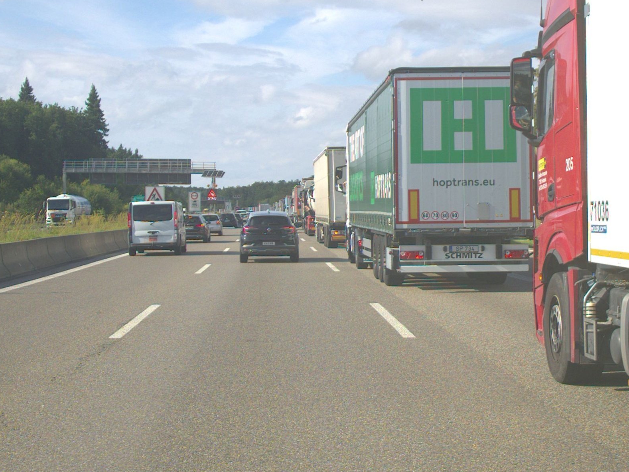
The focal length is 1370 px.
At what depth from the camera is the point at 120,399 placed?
11.2 metres

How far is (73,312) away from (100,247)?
28.6 metres

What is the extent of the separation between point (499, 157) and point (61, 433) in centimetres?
1595

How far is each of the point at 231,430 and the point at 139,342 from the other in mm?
6365

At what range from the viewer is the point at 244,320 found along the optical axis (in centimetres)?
1897

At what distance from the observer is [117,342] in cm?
1607

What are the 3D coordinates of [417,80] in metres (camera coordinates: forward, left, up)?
(24.35, -1.84, 2.75)

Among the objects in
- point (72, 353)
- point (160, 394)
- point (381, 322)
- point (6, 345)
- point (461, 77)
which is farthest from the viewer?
point (461, 77)

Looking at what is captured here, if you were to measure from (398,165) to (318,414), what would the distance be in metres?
14.4

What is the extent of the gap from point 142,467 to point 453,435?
7.68 ft

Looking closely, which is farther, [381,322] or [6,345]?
[381,322]

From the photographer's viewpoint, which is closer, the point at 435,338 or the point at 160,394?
the point at 160,394

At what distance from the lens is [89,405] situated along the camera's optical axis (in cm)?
1084

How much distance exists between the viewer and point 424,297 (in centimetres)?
2376

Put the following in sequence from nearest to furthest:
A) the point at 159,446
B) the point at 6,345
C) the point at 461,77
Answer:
the point at 159,446, the point at 6,345, the point at 461,77

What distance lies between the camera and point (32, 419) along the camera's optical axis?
33.2 feet

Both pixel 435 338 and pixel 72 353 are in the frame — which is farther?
pixel 435 338

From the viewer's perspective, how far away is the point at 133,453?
8694mm

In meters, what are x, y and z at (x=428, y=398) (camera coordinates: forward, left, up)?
(11.20, -0.94, -1.32)

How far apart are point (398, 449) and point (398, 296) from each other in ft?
50.8

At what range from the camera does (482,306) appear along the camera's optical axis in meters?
21.4

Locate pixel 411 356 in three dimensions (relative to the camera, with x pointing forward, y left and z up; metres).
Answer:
(14.47, -1.03, -1.26)

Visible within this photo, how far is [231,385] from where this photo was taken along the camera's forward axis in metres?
11.9
